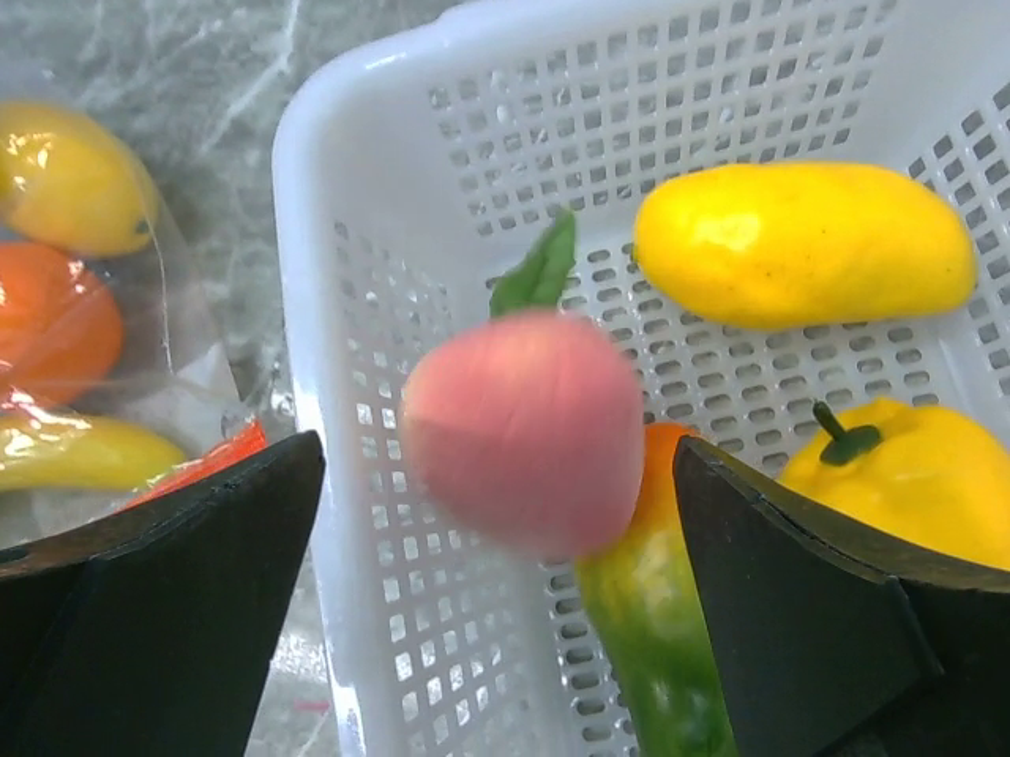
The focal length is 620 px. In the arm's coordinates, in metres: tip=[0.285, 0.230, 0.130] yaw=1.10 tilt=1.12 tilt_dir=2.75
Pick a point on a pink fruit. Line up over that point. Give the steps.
Pink fruit: pixel (524, 434)
Going straight down, the gripper lands at: (510, 460)
Error right in the picture ≈ 0.004 m
Error up in the picture ≈ 0.006 m
Picture right, in the arm's axes = (cos(yaw), sin(yaw)) = (cos(1.10), sin(1.10)) = (0.454, 0.891)
Picture up, in the arm's axes = (-sin(yaw), cos(yaw)) = (-0.891, 0.454)
Move = error right × picture right + error up × picture up = 0.004 × (0.454, 0.891) + 0.006 × (-0.891, 0.454) = (-0.004, 0.006) m
Target = tip + move = (0.285, 0.230) + (-0.004, 0.006) = (0.281, 0.236) m
Distance to move = √((-0.004)² + 0.006²) = 0.007 m
Lined up already (within 0.02 m)? 0.007 < 0.02, so yes
